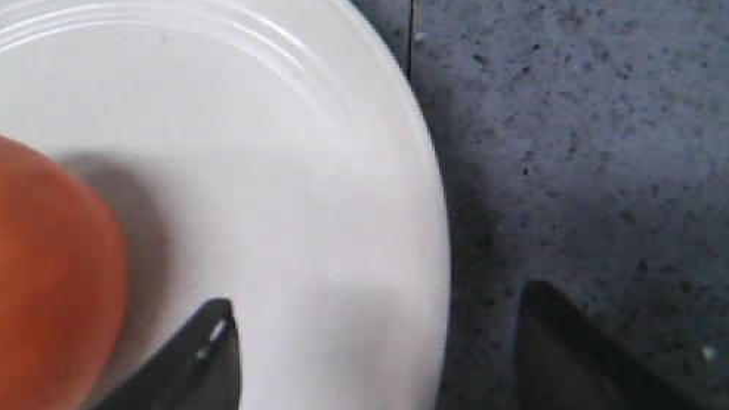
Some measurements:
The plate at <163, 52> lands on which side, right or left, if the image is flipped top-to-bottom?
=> left
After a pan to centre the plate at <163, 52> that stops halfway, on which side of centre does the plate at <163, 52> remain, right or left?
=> left
